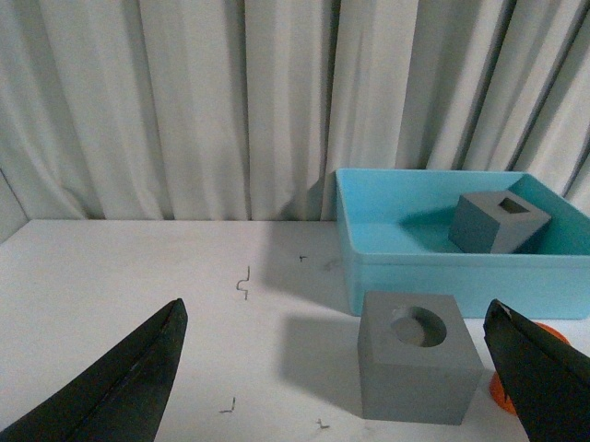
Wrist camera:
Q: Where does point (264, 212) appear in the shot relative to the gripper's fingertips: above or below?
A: above
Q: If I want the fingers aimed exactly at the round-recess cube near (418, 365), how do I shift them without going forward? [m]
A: 0.091 meters right, 0.177 meters down
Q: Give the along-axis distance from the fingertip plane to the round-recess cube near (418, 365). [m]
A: 0.124 meters
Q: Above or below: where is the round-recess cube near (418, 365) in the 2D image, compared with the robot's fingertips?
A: below
